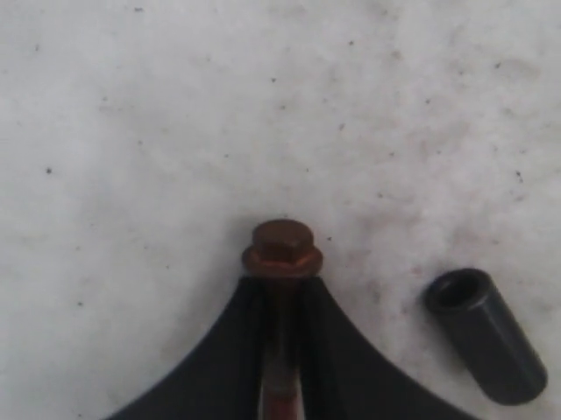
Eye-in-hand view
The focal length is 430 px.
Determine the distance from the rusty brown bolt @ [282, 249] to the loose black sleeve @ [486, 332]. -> 5.3 cm
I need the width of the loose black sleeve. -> 1.6 cm
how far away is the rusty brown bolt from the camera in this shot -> 10.2 cm
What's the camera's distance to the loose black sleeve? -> 10.3 cm
